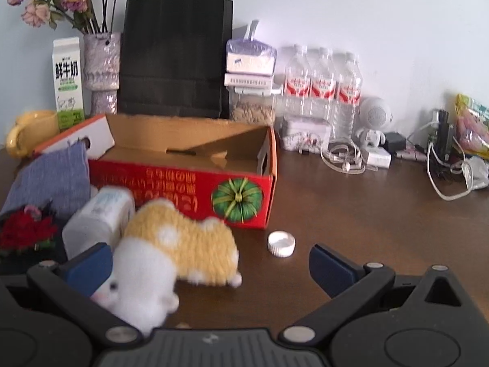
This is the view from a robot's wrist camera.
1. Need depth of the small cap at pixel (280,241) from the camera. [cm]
32.5 centimeters
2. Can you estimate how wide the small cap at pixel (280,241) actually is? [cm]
3.1 centimeters
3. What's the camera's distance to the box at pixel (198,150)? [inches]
22.4 inches
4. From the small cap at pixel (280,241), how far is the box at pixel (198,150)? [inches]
11.4 inches
